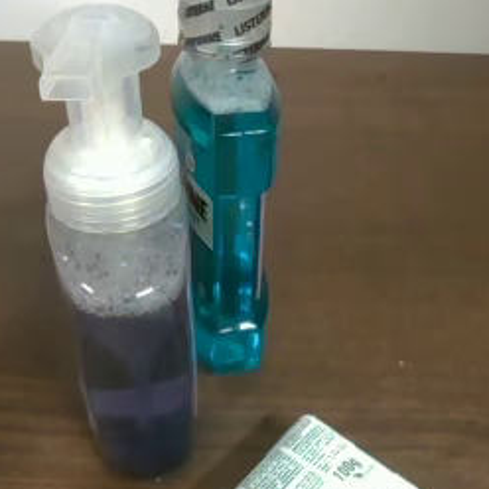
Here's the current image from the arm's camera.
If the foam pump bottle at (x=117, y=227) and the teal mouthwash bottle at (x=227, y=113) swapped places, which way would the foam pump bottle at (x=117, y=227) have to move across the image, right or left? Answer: Right
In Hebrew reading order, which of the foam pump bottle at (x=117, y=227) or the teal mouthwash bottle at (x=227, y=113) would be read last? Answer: The foam pump bottle
